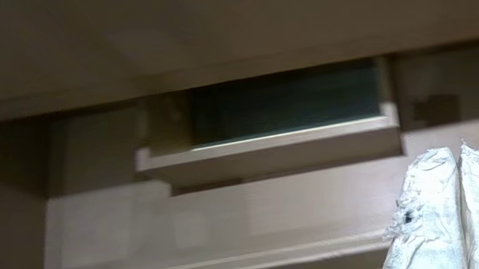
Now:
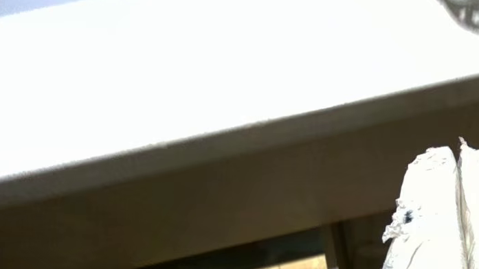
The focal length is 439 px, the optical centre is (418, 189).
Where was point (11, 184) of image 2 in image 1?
out of view
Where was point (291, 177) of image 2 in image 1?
out of view
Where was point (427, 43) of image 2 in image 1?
out of view
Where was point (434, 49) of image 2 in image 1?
out of view
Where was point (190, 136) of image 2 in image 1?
out of view
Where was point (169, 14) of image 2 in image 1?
out of view
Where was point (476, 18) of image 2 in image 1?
out of view
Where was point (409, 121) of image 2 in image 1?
out of view
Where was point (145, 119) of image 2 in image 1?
out of view
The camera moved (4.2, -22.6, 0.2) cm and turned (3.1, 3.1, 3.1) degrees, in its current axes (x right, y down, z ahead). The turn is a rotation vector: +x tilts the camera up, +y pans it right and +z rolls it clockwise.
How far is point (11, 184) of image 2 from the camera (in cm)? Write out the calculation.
Same point in image 1: out of view, so can't triangulate
Depth ≈ 27.6 cm
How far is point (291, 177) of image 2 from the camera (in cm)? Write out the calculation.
Same point in image 1: out of view, so can't triangulate
Depth ≈ 42.6 cm
